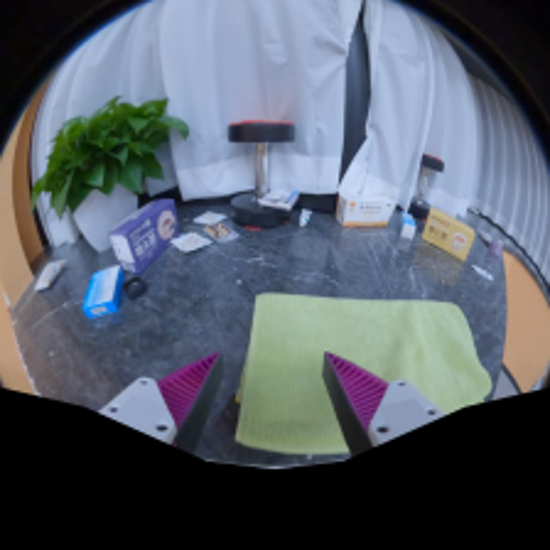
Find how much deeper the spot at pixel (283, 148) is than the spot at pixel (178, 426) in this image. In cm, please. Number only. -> 44.9
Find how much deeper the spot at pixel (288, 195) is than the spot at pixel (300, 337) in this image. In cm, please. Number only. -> 27.4
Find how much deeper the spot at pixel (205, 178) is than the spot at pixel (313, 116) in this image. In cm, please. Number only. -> 12.0
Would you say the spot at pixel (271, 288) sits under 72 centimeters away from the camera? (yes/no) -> yes
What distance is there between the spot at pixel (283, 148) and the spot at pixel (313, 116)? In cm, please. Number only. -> 12.6
